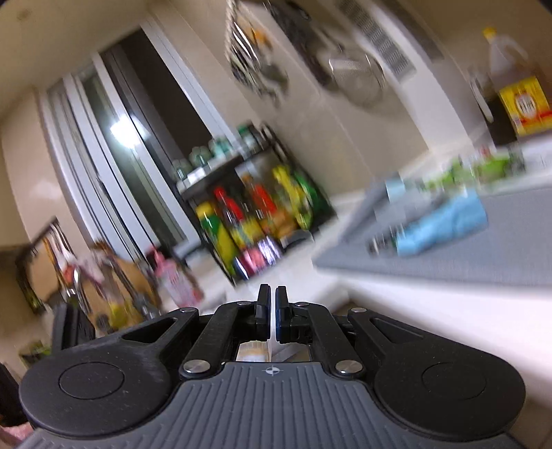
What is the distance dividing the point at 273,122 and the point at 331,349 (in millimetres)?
930

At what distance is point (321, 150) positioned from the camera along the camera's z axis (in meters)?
0.714

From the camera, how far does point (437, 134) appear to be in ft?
1.820

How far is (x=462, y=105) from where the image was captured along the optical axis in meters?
0.464

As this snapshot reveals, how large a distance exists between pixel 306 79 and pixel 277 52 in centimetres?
11.7

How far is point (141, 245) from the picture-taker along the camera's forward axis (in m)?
1.012

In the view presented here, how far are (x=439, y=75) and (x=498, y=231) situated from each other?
0.457 meters

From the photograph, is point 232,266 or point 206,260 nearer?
point 232,266

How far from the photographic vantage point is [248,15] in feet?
1.721

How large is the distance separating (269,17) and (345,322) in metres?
0.731

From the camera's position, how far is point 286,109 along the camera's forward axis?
0.740 meters

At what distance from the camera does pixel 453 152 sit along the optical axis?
531mm

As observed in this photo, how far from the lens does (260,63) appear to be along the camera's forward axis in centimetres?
61.9

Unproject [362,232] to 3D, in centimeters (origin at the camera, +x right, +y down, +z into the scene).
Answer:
(17.5, 0.5, 50.1)

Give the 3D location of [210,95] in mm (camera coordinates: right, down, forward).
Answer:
(-287, -599, 1024)

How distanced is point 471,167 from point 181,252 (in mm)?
1000

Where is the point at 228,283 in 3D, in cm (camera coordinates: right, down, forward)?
(-16.5, 18.5, 89.7)

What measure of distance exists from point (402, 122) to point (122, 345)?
0.731 metres

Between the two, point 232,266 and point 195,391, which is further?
point 232,266

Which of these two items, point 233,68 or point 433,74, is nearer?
point 433,74

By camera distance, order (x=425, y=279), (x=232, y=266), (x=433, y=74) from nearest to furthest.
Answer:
1. (x=425, y=279)
2. (x=433, y=74)
3. (x=232, y=266)

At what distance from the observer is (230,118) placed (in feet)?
3.404

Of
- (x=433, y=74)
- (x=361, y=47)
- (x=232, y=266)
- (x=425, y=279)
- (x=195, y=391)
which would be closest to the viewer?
(x=195, y=391)
